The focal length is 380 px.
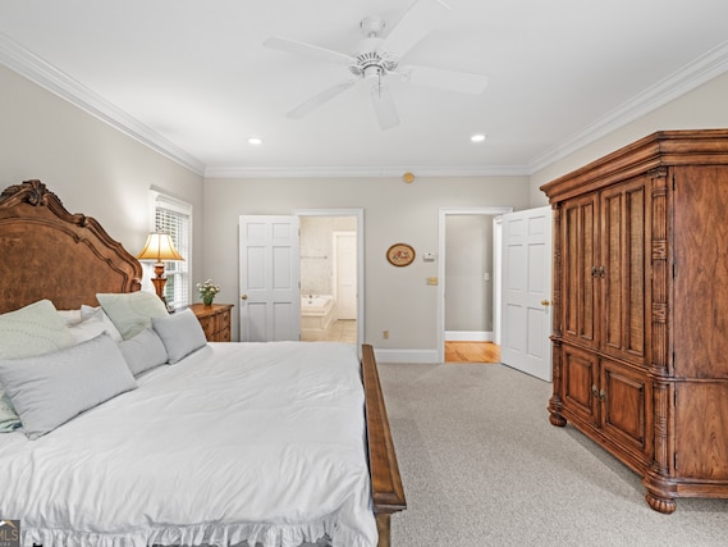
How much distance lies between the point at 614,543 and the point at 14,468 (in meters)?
2.52

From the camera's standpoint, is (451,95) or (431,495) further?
(451,95)

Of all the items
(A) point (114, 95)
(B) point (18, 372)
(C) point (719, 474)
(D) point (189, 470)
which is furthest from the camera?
(A) point (114, 95)

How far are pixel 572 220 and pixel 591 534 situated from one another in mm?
2081

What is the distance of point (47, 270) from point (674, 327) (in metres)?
3.74

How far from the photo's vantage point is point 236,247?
5.07m

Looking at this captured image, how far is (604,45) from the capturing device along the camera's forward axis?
7.69 feet

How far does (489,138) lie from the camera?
13.3ft

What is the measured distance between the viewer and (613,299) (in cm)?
254

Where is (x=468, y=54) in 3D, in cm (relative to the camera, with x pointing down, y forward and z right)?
(-139, 242, 66)

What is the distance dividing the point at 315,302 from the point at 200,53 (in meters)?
5.55

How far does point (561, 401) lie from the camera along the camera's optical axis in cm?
315

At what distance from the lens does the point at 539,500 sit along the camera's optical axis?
85.4 inches

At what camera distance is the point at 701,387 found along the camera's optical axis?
2089 millimetres

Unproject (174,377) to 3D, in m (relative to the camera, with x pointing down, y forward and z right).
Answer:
(0.58, 2.06, -1.06)

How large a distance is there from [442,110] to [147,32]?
2.24 m

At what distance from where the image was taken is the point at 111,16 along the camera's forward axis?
6.41 feet

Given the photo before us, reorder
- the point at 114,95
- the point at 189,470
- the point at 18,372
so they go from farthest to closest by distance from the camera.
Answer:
the point at 114,95 > the point at 18,372 > the point at 189,470

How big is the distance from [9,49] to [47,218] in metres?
1.00

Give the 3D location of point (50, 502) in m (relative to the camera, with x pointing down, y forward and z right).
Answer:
(0.73, 1.15, -1.00)

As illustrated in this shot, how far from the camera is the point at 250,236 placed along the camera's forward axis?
490cm

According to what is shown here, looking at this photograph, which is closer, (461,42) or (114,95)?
(461,42)

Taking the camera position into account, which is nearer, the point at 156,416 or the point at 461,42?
the point at 156,416
